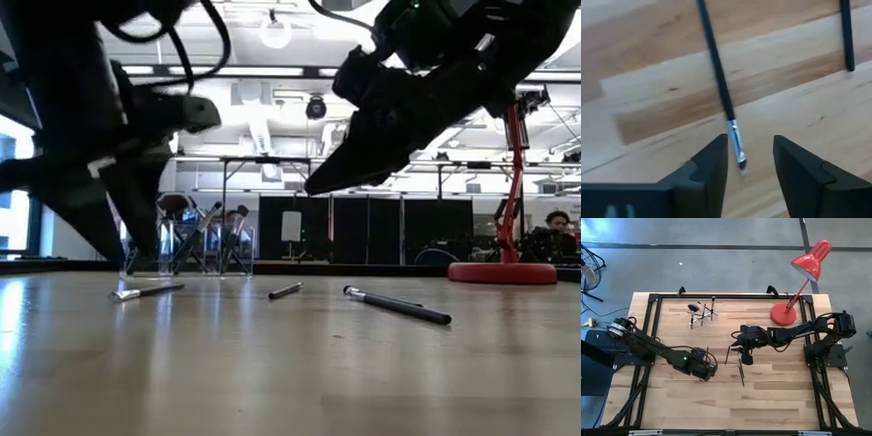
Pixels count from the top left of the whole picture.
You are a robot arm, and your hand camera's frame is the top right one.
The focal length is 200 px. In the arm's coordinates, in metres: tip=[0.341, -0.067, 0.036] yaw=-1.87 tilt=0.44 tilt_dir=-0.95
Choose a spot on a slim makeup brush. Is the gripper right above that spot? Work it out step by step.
Slim makeup brush: at (717, 73)
Going straight down, the gripper lands at: (737, 137)
Gap right in the picture ≈ -0.015 m
Gap up in the picture ≈ 0.046 m
Picture right, in the arm's axes = (cos(yaw), sin(yaw)) = (cos(-1.87), sin(-1.87)) = (-0.295, -0.956)
Picture up, in the arm's axes = (-sin(yaw), cos(yaw)) = (0.956, -0.295)
Move = gap right × picture right + gap up × picture up = -0.015 × (-0.295, -0.956) + 0.046 × (0.956, -0.295) = (0.048, 0.001) m
New position = tip + move = (0.341, -0.067) + (0.048, 0.001) = (0.389, -0.066) m
Length of the move = √(0.048² + 0.001²) = 0.048 m
Lined up (within 0.02 m)? 0.048 ≥ 0.02, so no
